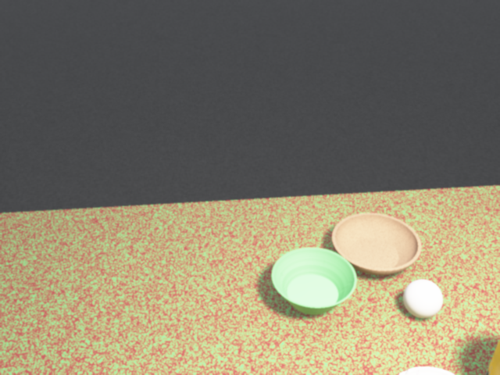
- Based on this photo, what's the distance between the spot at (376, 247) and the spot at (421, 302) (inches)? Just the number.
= 5
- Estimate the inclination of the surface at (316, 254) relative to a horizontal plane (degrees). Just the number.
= 61
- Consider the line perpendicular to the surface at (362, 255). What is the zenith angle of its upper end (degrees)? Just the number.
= 0
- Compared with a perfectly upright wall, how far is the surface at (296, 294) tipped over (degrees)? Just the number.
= 90
